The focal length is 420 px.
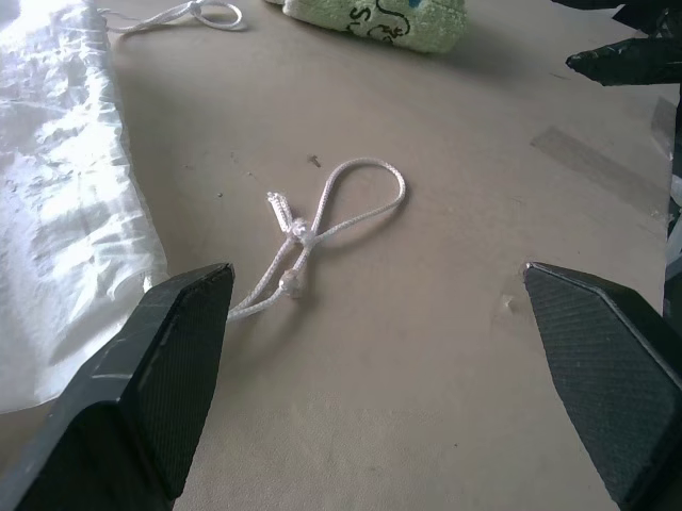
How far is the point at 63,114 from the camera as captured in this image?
0.165 metres

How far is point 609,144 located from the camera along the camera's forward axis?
31.1 centimetres

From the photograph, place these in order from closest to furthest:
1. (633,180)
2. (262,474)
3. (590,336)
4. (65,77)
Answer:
1. (590,336)
2. (262,474)
3. (65,77)
4. (633,180)

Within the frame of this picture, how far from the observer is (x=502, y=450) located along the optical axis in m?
0.135

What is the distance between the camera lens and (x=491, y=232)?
20.8cm

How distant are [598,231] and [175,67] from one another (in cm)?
25.4

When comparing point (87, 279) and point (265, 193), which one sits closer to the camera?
point (87, 279)

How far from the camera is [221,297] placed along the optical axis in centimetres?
9.5

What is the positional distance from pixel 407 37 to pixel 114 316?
281 mm

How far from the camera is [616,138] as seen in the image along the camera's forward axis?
31.9cm

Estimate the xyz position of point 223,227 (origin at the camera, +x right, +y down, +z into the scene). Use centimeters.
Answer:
(-4.6, -1.1, 16.5)

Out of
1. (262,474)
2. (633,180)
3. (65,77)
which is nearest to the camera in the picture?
(262,474)

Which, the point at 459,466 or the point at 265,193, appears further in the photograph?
the point at 265,193

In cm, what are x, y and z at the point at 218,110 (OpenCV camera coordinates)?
(-6.3, -7.6, 21.7)

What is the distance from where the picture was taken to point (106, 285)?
0.126 m

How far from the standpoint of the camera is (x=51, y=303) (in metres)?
0.121

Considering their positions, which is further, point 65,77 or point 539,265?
point 65,77

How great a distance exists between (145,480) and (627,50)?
12.12 inches

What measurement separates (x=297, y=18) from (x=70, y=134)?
20.7 cm

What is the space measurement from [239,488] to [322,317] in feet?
0.199

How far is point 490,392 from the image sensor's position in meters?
0.149

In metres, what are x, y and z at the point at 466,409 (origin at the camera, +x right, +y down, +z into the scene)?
(0.042, 0.052, 0.142)

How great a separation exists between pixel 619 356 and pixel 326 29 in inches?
12.59
